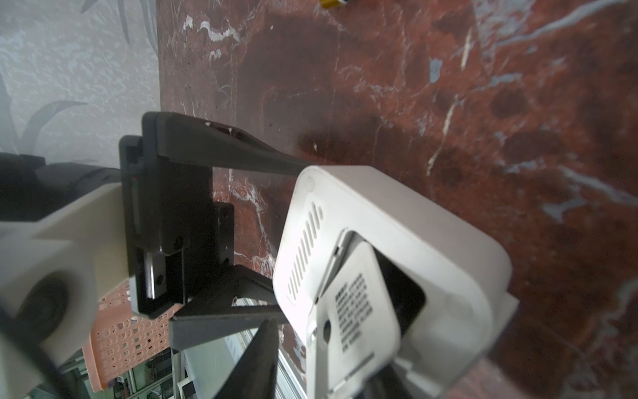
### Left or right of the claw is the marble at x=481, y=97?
Right

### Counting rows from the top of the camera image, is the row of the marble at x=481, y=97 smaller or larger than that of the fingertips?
Smaller

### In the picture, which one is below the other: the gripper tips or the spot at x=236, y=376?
The spot at x=236, y=376

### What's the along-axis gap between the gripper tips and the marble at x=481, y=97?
Roughly 2.8 cm

